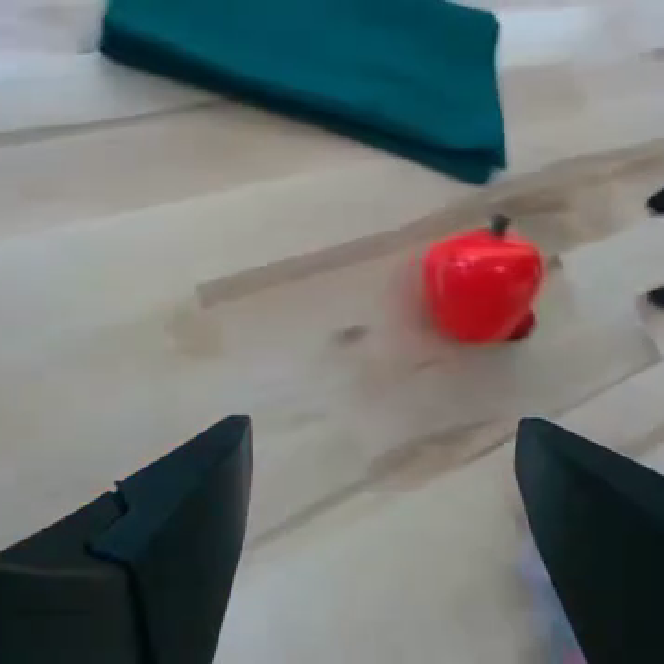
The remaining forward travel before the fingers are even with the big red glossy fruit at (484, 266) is 7.2 inches.
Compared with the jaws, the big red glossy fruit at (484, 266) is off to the right.
